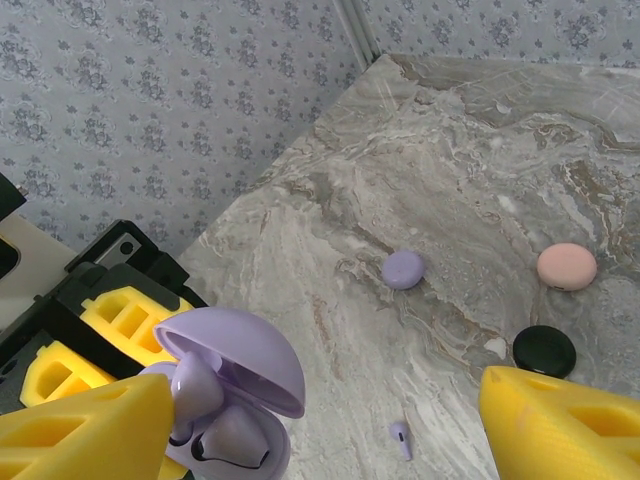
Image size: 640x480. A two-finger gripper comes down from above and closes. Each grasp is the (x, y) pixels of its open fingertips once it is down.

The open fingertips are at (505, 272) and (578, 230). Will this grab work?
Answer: No

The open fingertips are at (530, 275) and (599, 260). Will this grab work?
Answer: Yes

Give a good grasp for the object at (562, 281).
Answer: [[525, 270], [609, 272]]

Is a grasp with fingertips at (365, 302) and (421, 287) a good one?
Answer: No

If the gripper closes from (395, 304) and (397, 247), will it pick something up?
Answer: Yes

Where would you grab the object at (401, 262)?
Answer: [[378, 287], [431, 258]]

